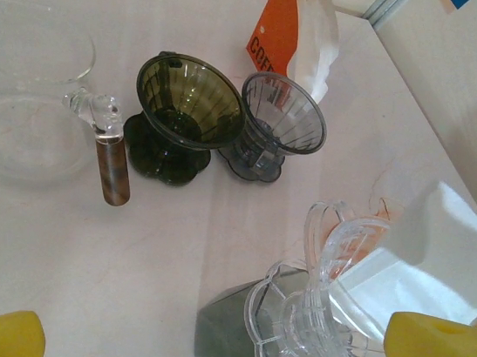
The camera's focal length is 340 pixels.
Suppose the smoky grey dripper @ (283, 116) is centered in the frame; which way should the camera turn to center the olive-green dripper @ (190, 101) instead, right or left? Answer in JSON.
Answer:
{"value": "left"}
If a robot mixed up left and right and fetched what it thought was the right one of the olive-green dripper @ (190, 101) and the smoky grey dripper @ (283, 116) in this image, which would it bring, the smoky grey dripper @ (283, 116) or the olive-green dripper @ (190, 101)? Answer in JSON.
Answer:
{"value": "the olive-green dripper"}
